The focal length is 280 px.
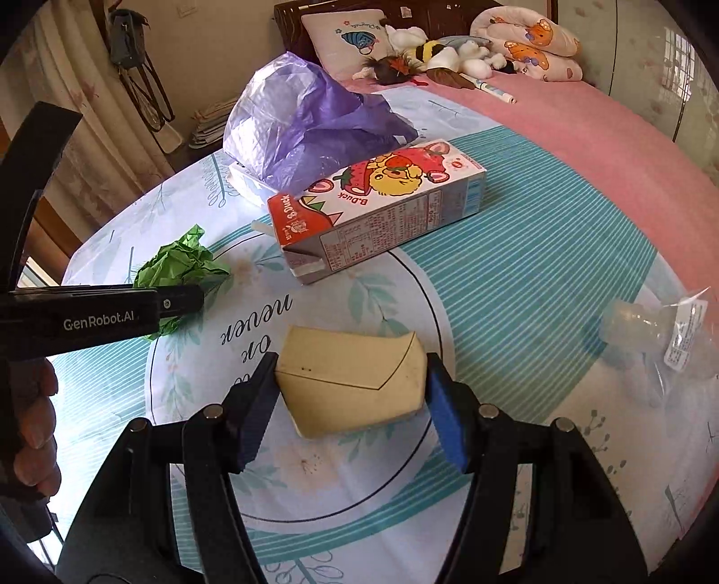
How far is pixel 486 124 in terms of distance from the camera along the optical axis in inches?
10.54

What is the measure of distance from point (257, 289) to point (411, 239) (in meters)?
0.11

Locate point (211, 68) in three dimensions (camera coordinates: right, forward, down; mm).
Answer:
(-622, 826, -942)

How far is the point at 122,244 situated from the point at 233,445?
1.091 ft

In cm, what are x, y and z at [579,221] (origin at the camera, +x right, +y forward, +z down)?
(18.6, 16.5, -4.9)

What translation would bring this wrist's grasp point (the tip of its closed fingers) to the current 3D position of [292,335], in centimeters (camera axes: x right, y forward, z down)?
(-2.7, -1.2, -1.3)

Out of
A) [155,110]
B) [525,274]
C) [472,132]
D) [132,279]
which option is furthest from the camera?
[155,110]

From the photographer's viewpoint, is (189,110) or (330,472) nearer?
(330,472)

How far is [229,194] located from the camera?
253 mm

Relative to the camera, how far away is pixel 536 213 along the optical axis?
0.18m

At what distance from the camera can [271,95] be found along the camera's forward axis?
14.0 cm

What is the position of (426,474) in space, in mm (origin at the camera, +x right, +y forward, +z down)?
(34, 100, 88)

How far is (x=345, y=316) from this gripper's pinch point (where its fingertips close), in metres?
0.03

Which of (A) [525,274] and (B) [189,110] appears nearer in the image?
(A) [525,274]

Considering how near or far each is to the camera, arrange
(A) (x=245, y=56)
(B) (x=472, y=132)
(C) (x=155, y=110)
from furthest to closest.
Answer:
(A) (x=245, y=56) > (C) (x=155, y=110) > (B) (x=472, y=132)

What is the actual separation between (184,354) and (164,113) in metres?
1.09

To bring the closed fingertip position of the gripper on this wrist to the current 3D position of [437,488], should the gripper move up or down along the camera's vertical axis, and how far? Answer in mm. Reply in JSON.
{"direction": "down", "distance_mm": 58}

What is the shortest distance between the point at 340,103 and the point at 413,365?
0.15 m

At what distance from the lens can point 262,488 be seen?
104 millimetres

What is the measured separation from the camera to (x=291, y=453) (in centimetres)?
11.4

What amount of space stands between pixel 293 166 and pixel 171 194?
236 mm

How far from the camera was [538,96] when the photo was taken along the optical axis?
2.238 ft

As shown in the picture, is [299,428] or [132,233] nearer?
[299,428]

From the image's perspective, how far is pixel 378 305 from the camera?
15.5cm

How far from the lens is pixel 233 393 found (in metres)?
0.09

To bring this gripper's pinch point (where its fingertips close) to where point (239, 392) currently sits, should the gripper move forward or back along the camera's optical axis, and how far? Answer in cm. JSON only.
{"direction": "back", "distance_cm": 4.4}

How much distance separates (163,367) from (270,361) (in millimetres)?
109
